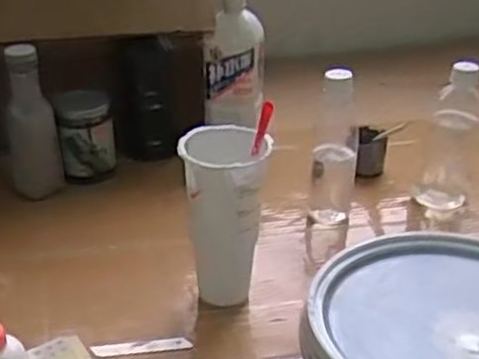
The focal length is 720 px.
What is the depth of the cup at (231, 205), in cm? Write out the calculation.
Edge pixels: (231, 125), (202, 302)
True size ≈ 18.7 cm
Apparent size = √((231 − 202)² + (302 − 125)²) = 179 px
Depth = focal length × true size / apparent size = 720 × 18.7 / 179 = 75.2 cm
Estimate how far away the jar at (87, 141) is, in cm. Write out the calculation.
Edge pixels: (79, 89), (96, 181)
True size ≈ 13.2 cm
Apparent size = √((96 − 79)² + (181 − 89)²) = 94 px
Depth = focal length × true size / apparent size = 720 × 13.2 / 94 = 101.1 cm
